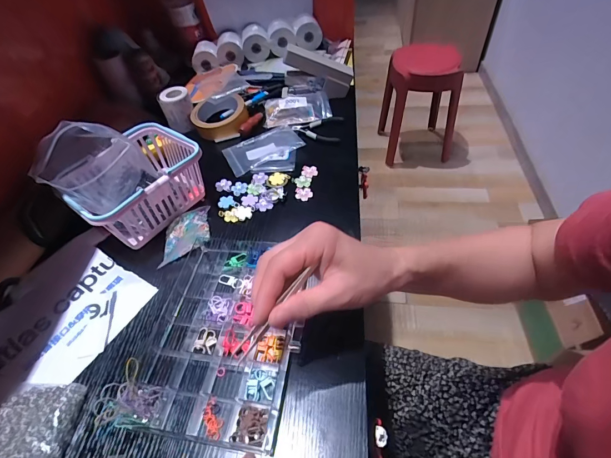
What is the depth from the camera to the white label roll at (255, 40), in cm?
69.6
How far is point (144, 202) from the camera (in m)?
0.406
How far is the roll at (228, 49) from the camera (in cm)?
70.0
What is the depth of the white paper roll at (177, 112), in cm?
58.7
